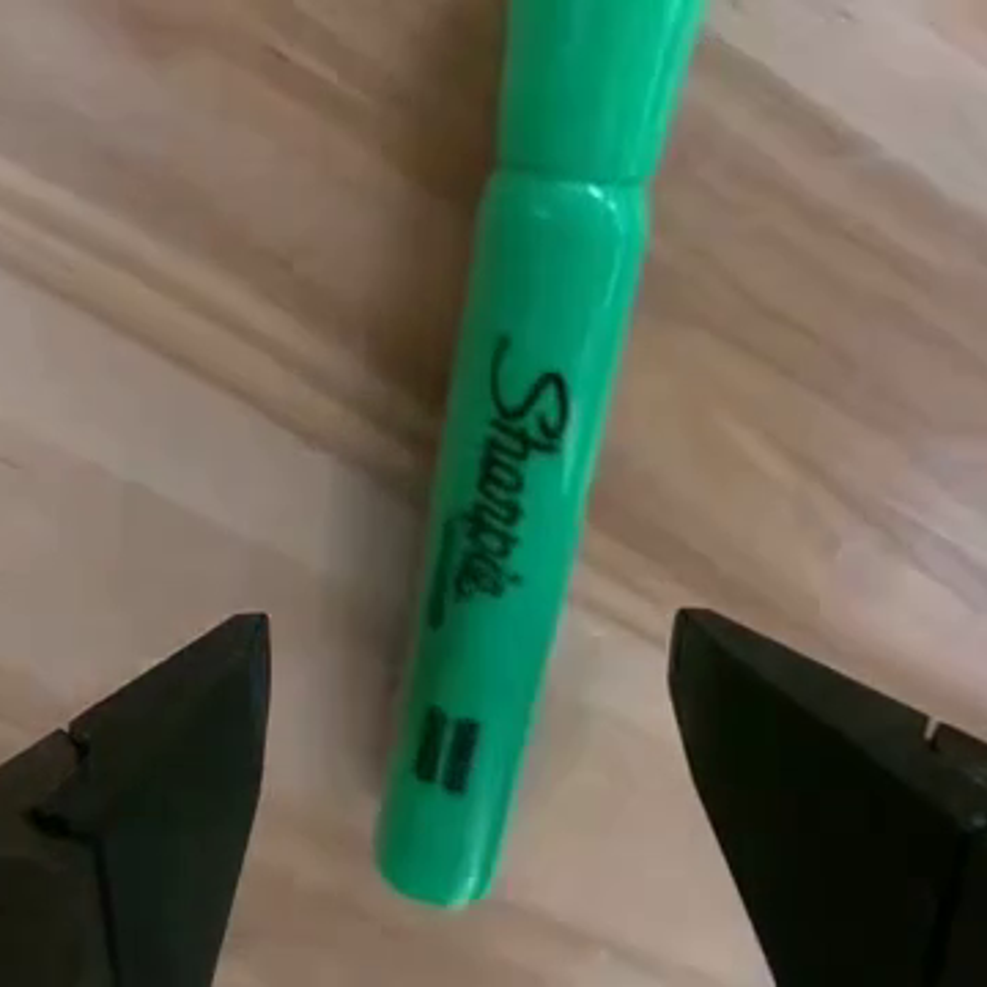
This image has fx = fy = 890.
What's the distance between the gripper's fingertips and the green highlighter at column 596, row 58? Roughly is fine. 0.07 meters
